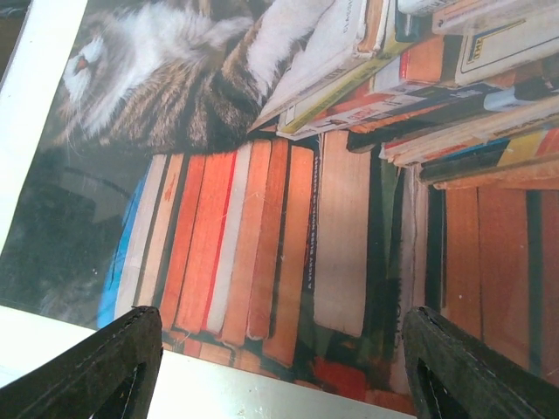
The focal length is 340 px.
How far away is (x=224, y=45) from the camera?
169 millimetres

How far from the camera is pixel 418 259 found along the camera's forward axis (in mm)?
117

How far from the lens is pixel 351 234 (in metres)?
0.126

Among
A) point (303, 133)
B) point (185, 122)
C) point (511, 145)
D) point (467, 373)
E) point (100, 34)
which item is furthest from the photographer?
point (100, 34)

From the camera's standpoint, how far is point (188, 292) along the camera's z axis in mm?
140

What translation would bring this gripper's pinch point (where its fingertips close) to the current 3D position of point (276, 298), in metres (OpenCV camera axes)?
(-0.002, 0.001, 0.033)

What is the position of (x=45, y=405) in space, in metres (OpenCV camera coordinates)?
(-0.038, 0.032, 0.055)

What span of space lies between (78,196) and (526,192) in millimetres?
194

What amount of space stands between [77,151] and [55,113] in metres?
0.034

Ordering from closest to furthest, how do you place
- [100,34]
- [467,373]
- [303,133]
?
1. [467,373]
2. [303,133]
3. [100,34]

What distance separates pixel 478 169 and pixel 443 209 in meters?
0.019

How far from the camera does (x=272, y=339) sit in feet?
0.412

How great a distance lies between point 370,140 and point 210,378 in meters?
0.110

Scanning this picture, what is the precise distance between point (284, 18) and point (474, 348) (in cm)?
15.6

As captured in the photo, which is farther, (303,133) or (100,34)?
(100,34)

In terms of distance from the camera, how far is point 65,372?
61 mm

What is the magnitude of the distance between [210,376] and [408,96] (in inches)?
5.19

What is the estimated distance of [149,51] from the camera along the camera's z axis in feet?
0.603

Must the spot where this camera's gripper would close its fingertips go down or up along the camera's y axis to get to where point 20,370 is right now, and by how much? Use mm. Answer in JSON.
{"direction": "down", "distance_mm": 42}

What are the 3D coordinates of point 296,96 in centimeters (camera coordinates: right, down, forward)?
(0.7, -4.9, 14.9)

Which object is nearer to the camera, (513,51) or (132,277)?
(513,51)

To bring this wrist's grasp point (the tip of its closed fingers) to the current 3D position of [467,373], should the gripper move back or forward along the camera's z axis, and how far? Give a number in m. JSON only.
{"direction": "back", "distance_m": 0.028}

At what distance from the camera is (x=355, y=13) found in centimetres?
14.8

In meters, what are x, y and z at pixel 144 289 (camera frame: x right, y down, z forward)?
(-0.058, 0.035, 0.147)

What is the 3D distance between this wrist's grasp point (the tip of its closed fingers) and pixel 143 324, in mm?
37

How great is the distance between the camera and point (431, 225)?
0.388 feet

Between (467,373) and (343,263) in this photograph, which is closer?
(467,373)
